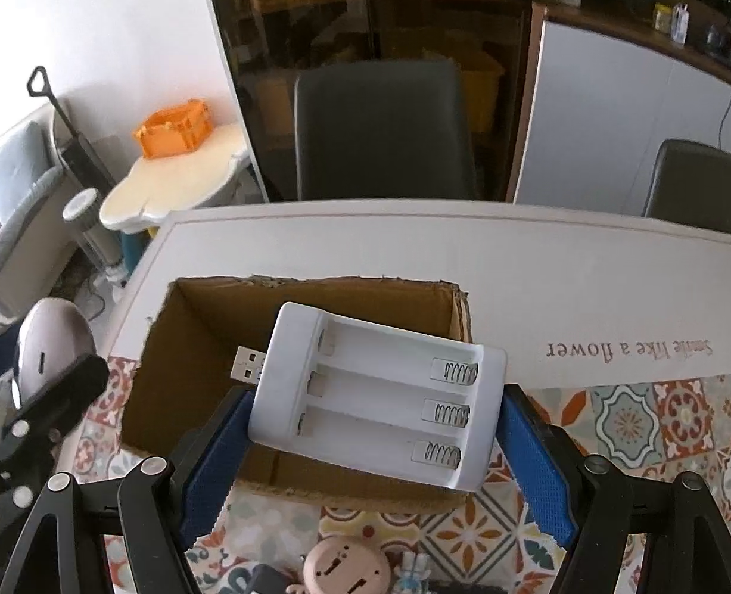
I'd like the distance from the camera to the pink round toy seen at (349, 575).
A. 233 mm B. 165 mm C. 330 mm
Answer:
A
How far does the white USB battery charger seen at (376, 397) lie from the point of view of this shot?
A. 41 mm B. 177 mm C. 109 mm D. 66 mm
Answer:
C
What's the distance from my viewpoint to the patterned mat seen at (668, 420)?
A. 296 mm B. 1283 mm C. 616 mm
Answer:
A
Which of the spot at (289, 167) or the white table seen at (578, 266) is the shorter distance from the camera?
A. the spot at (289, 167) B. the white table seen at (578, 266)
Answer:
B
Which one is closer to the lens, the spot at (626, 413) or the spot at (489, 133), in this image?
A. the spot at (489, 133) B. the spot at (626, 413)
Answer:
B
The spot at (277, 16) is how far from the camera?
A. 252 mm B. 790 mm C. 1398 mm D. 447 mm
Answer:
B
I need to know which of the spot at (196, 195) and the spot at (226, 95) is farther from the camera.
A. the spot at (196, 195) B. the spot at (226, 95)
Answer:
B
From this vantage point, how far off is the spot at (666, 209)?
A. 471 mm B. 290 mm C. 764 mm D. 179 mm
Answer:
A
